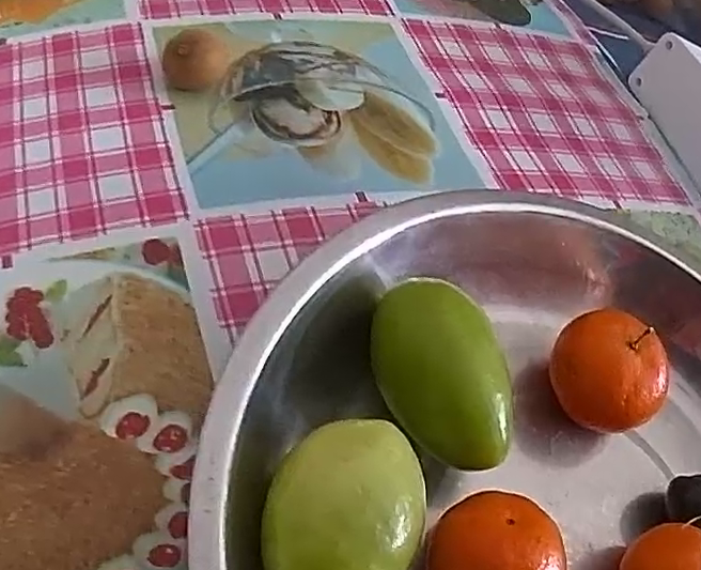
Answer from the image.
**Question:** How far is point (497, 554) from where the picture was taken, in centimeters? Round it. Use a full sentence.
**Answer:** From where the picture was taken, point (497, 554) is about 14 cm away.

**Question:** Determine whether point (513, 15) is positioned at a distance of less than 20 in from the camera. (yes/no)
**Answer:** Yes

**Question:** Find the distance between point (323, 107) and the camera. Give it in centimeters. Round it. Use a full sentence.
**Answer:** Looking through the camera, point (323, 107) is about 27 cm away.

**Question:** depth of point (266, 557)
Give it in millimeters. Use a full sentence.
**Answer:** Point (266, 557) appears at a camera distance of 138 mm.

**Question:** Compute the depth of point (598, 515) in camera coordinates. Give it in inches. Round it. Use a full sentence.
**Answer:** Relative to the camera, point (598, 515) sits at a depth of 8 in.

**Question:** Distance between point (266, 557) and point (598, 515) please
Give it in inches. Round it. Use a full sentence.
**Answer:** The distance separating point (266, 557) and point (598, 515) is roughly 5 in.

